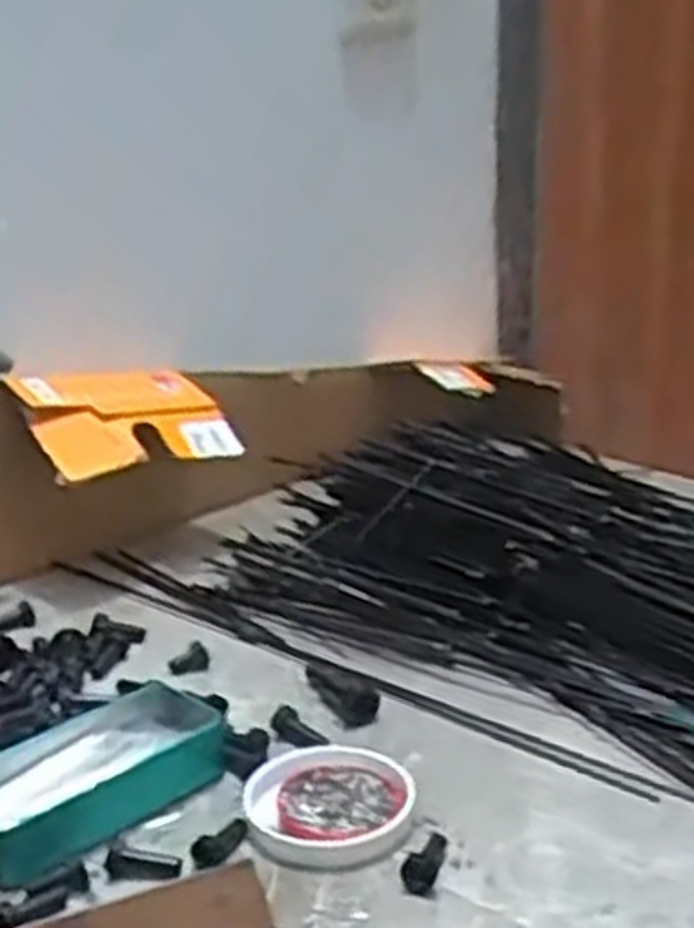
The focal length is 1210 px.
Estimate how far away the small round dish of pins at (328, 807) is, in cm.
63.9
